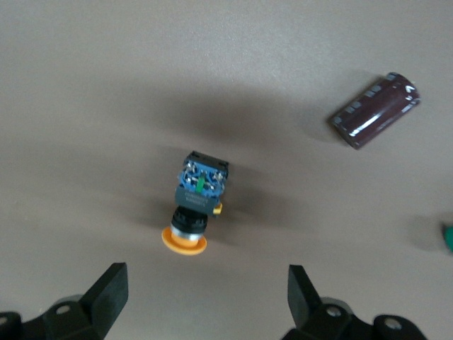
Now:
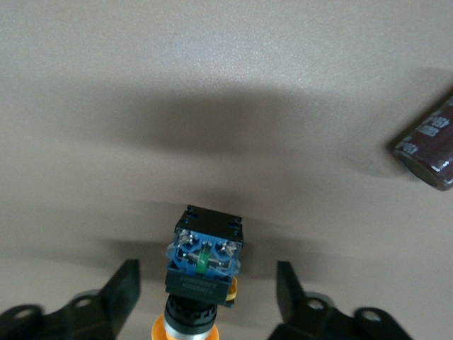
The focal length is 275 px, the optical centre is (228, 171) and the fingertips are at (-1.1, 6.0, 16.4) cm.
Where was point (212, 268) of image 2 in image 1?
[206, 189]
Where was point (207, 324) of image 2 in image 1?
[199, 228]
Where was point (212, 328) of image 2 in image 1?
[203, 235]
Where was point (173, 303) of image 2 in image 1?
[178, 213]
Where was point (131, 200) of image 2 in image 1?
[153, 144]
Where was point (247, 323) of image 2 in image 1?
[228, 241]
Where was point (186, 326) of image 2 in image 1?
[186, 227]
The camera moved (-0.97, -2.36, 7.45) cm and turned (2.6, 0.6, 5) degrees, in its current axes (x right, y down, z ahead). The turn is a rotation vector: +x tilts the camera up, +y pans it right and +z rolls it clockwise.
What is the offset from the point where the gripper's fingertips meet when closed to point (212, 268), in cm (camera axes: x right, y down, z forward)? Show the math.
Same point in image 1: (206, 189)
Lens distortion: small
Without the rotation = (206, 189) rotated by (-2.6, -0.6, -5) degrees = (205, 204)
Parallax in y = 204 - 268 = -64 px
Pixels from centre = 204 - 171 = 33 px
Depth = (focal length · move down - pixels from centre · move ahead) / parallax = (275 · (-2.36) - 33 · 7.45) / (-64) = (-649 - 245.85) / (-64) = -894.85 / (-64) = 14.0 cm
Right of the camera = (x - centre x) · depth / focal length = (212 - 228) · 14.0 / 275 = -0.8 cm
Down from the camera = (y - centre y) · depth / focal length = (268 - 171) · 14.0 / 275 = 4.9 cm
Offset = (right, down, depth) - fingertips = (-0.8, 4.9, 14.0) - (-1.1, 6.0, 16.4) = (0.3, -1.1, -2.4) cm
Between the fingers? maybe
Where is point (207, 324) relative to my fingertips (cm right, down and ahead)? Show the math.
Same point in image 1: (199, 228)
Lens distortion: small
Without the rotation = (199, 228) rotated by (-2.6, -0.6, -5) degrees = (201, 244)
Parallax in y = 244 - 324 = -80 px
Pixels from centre = 244 - 171 = 73 px
Depth = (focal length · move down - pixels from centre · move ahead) / parallax = (275 · (-2.36) - 73 · 7.45) / (-80) = (-649 - 543.85) / (-80) = -1192.85 / (-80) = 14.9 cm
Right of the camera = (x - centre x) · depth / focal length = (207 - 228) · 14.9 / 275 = -1.1 cm
Down from the camera = (y - centre y) · depth / focal length = (324 - 171) · 14.9 / 275 = 8.3 cm
Offset = (right, down, depth) - fingertips = (-1.1, 8.3, 14.9) - (-1.1, 6.0, 16.4) = (0.0, 2.3, -1.5) cm
Between the fingers? no
